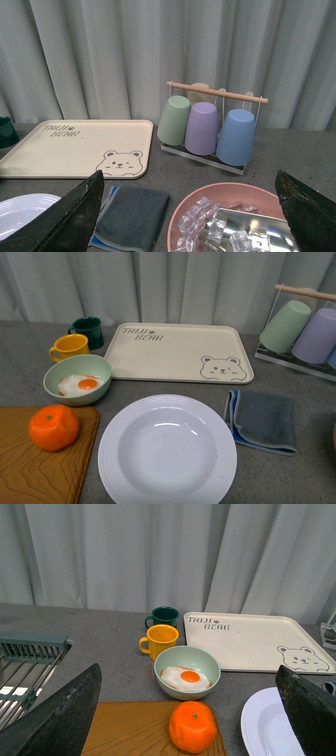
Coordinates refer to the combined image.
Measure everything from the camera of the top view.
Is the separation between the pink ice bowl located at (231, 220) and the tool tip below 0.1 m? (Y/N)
N
